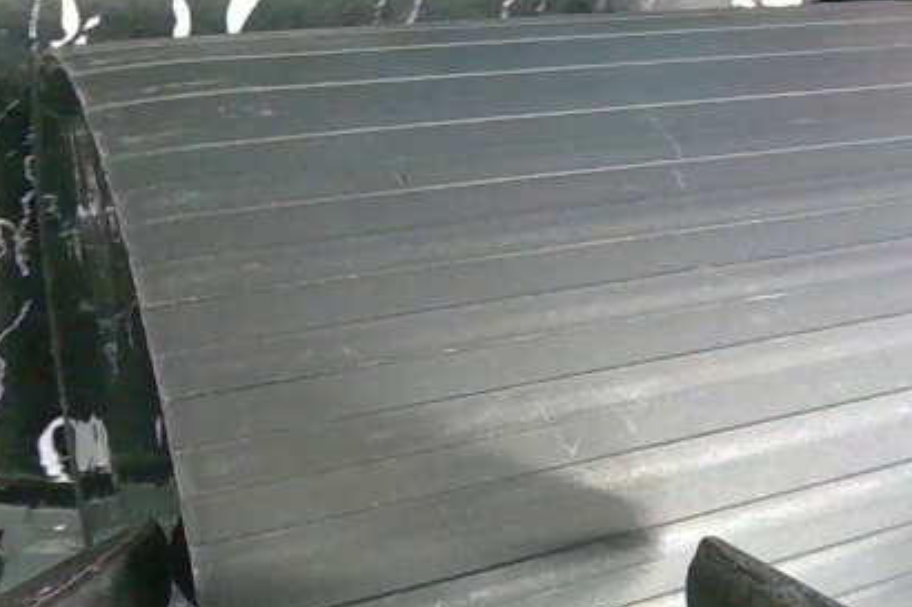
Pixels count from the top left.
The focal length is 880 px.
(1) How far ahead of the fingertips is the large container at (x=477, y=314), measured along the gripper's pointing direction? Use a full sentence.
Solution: Along where the gripper points, the separation between its tips and the large container at (x=477, y=314) is 2.1 cm.
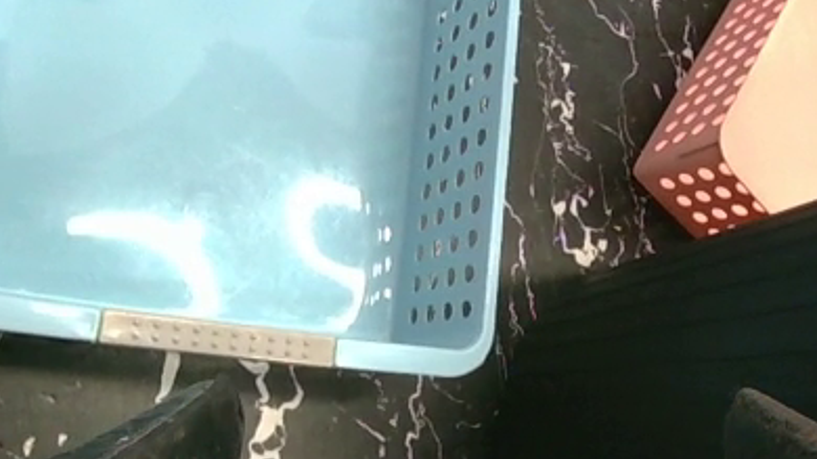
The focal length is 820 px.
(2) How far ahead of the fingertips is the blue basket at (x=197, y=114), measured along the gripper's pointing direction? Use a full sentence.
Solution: Along where the gripper points, the separation between its tips and the blue basket at (x=197, y=114) is 21.1 cm.
